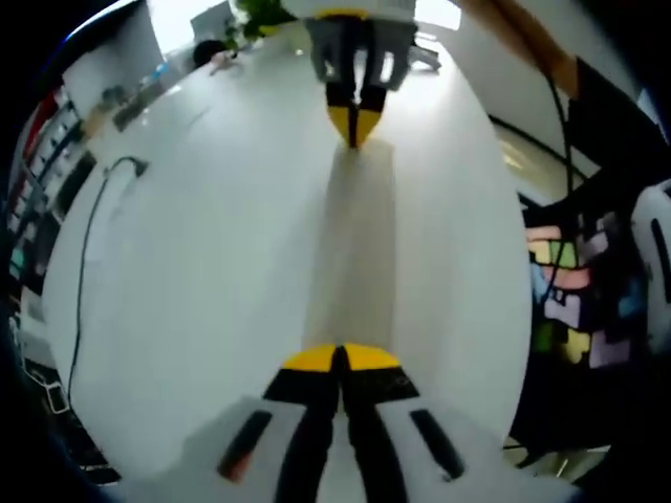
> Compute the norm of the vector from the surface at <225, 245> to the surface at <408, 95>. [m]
Approx. 0.377 m.
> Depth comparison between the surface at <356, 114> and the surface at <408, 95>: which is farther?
The surface at <408, 95>.
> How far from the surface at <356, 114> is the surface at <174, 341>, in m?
Approx. 0.268 m.
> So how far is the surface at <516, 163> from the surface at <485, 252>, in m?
Approx. 1.900 m.
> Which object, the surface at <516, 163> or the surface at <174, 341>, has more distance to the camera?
The surface at <516, 163>.
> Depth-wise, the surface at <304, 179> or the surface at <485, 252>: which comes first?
The surface at <485, 252>.
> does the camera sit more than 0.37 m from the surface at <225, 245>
No.
